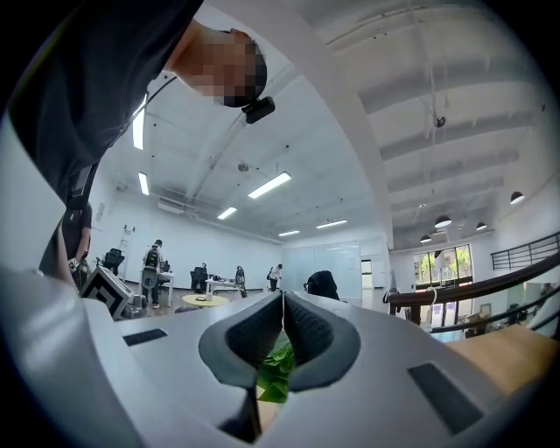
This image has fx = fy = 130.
What's the range from the camera to point column 356, row 148? Approx. 97 cm
Estimate the distance from the camera to point column 219, row 302. Approx. 150 cm
What is the direct line distance between point column 356, row 148 and point column 219, row 302? Approx. 231 cm
